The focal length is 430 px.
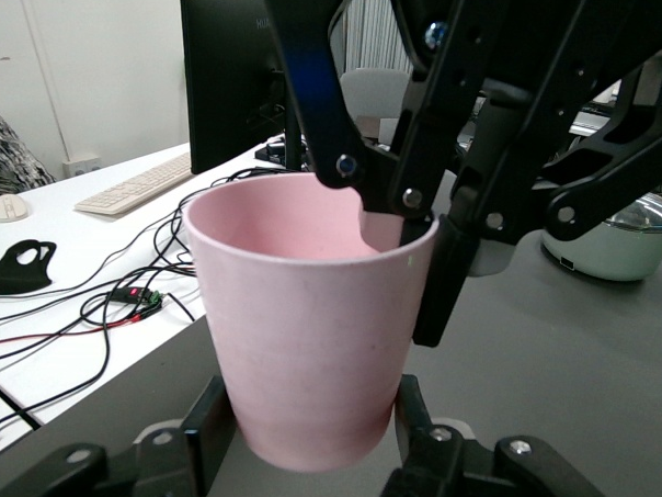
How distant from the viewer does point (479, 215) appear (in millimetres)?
117

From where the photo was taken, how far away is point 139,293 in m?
0.755

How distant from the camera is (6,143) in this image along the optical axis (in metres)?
1.255

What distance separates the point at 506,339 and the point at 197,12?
76.6cm

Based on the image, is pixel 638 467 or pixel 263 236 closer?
pixel 263 236

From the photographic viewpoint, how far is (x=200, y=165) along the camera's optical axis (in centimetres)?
86.9

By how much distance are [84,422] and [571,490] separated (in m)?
0.609

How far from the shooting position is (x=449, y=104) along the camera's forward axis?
10.2 centimetres

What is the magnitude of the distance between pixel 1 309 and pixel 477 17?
2.838ft

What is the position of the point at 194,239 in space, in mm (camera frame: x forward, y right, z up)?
(100, -32, 2)

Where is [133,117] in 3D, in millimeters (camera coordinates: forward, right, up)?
(2339, -1078, 711)

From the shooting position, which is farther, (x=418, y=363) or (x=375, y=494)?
(x=418, y=363)

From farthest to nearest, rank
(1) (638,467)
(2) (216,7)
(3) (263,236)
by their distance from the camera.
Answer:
(2) (216,7) > (1) (638,467) > (3) (263,236)

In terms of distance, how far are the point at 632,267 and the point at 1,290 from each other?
1191 millimetres

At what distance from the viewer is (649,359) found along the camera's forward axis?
69.0cm

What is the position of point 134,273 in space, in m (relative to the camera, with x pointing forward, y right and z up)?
(0.814, -0.374, -0.048)

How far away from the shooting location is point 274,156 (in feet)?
4.358

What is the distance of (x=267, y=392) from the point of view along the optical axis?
0.112 m

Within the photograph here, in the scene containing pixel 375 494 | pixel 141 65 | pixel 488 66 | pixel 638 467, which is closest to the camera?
pixel 488 66

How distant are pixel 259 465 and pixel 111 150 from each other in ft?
7.296

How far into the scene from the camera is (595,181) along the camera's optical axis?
121 millimetres

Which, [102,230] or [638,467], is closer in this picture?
[638,467]

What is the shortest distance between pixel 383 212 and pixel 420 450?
6.5cm
